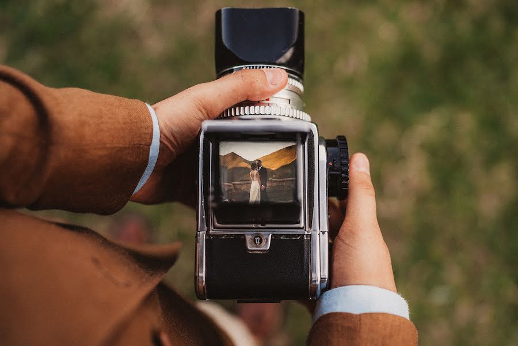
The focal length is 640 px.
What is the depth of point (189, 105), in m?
0.52
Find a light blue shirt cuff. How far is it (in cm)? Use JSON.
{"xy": [360, 301], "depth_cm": 46.1}
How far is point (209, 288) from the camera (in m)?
0.47
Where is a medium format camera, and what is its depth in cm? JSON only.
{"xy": [264, 172], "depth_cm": 45.4}
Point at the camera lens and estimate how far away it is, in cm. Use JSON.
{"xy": [263, 52], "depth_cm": 49.9}
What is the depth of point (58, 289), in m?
0.40
